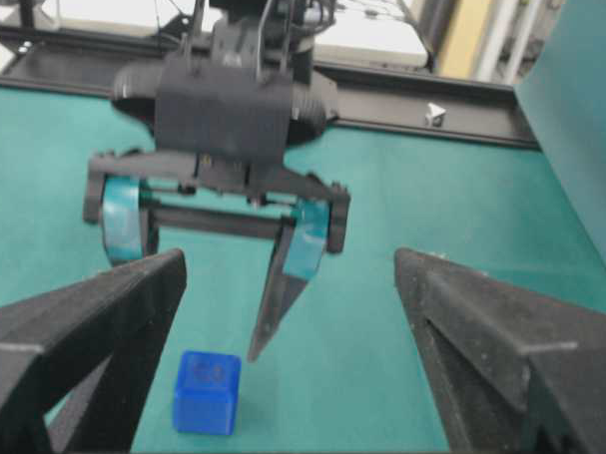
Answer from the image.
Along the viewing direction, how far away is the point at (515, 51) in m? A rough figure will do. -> The camera is 1.67 m from the point at (515, 51).
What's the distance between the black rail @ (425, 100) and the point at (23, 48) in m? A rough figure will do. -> My estimate is 0.50 m.
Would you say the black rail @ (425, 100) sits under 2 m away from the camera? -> Yes.
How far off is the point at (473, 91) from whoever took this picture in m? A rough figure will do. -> It's roughly 0.86 m from the lens.
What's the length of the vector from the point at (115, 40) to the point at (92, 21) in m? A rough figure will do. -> Estimated: 0.13 m.
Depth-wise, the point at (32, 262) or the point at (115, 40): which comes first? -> Should be the point at (32, 262).
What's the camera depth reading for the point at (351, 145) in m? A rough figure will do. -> Estimated at 0.74 m.
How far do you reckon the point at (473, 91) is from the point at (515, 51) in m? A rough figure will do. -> Approximately 0.91 m.
